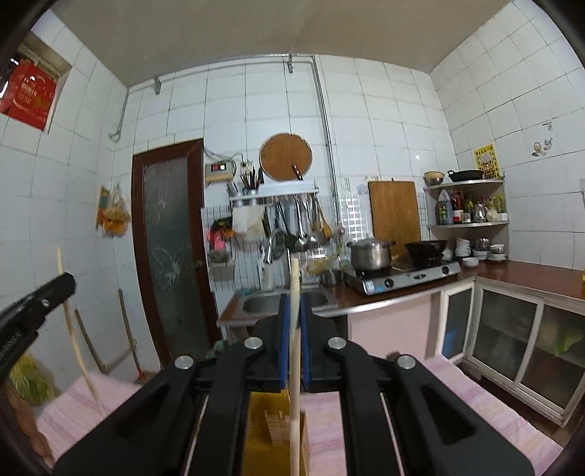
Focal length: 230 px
1. From the camera's point of view, is the steel pot at (371,254) or the basket at (263,429) farther away?
the steel pot
2. Tell me how wide the steel pot at (371,254) is.
~23.5 cm
